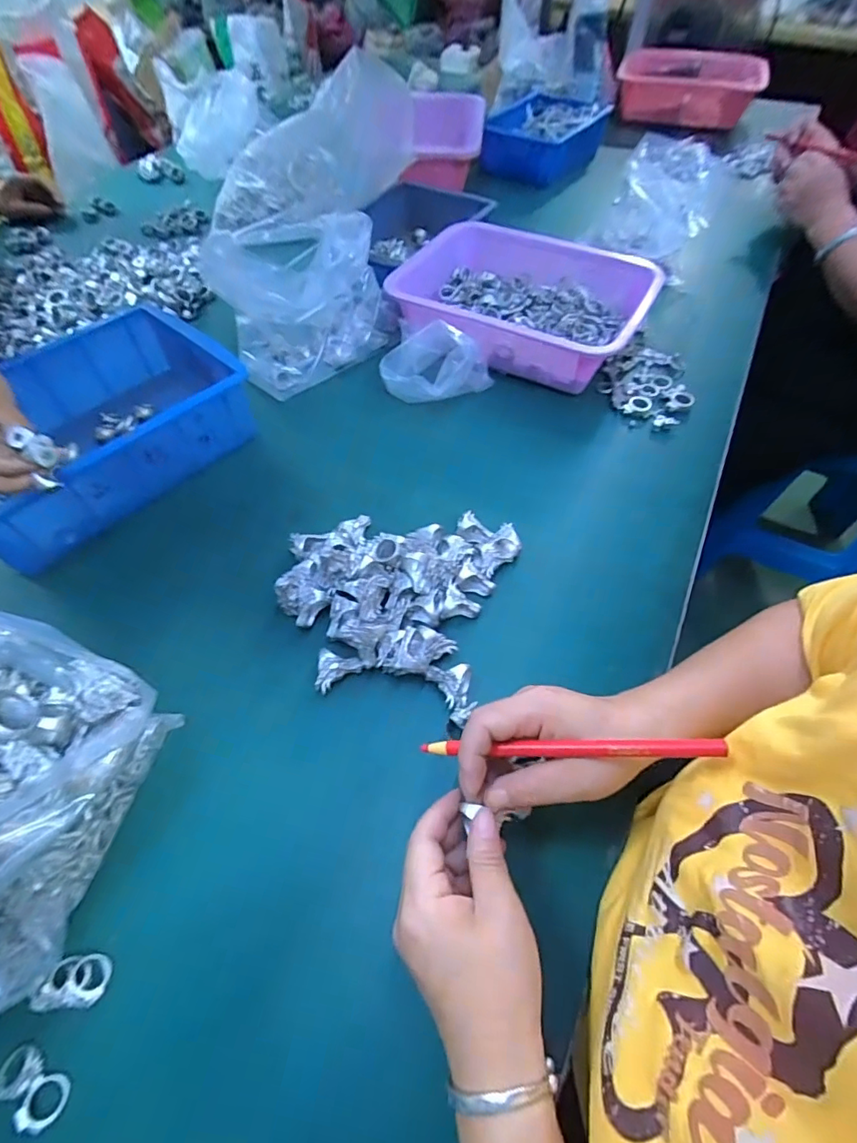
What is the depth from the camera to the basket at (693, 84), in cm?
79.1
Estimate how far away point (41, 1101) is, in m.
0.267
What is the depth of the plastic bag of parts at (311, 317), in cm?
62.7
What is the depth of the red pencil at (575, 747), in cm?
28.0
